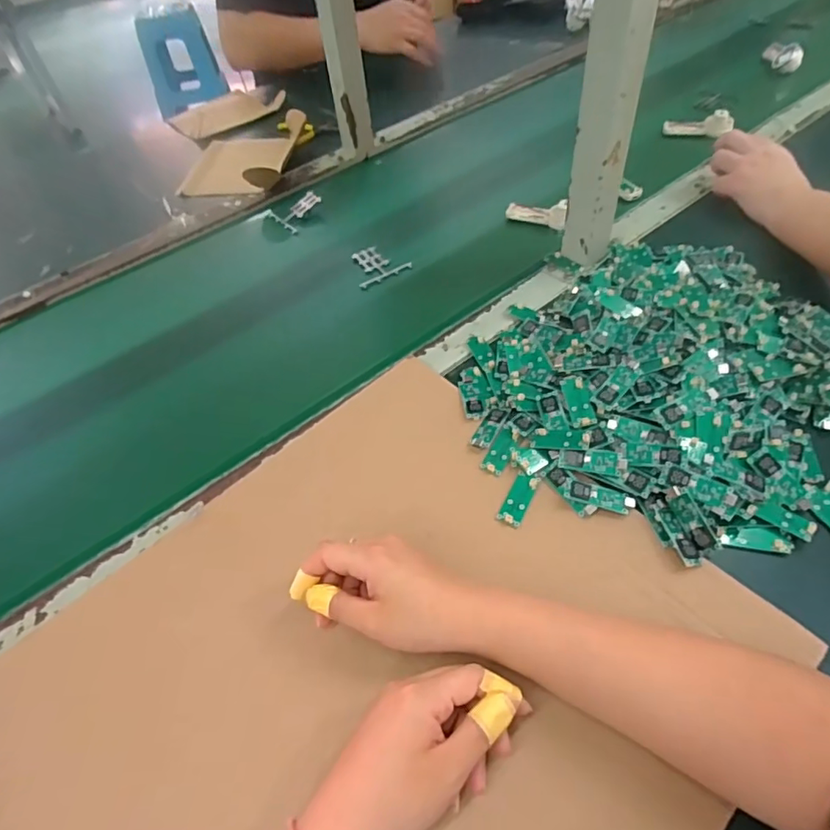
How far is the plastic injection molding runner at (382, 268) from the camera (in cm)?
66.3
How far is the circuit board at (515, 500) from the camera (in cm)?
42.5
